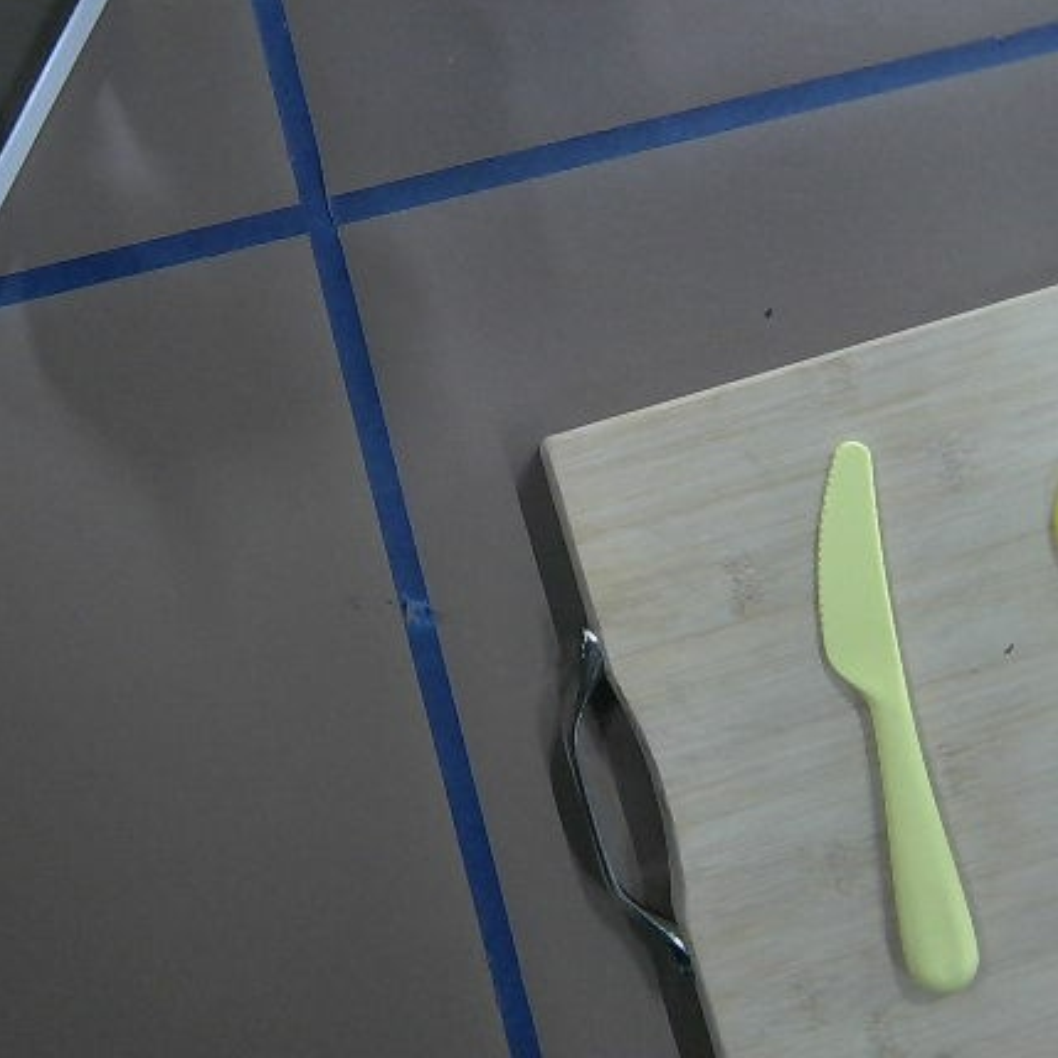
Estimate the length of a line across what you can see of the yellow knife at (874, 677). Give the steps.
Physical span ≈ 16.9 cm
Edges: (830, 471), (942, 989)
Span in pixels = √((942 − 830)² + (989 − 471)²) = 530 px
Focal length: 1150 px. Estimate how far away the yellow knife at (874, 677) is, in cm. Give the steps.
Depth = focal length × physical span ÷ span in pixels = 1150 × 16.9 ÷ 530 = 36.7 cm
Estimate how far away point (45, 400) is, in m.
0.374
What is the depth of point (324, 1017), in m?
0.373
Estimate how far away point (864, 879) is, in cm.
36.7
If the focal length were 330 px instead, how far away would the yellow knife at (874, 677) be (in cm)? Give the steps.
Depth = focal length × physical span ÷ span in pixels = 330 × 16.9 ÷ 530 = 10.5 cm
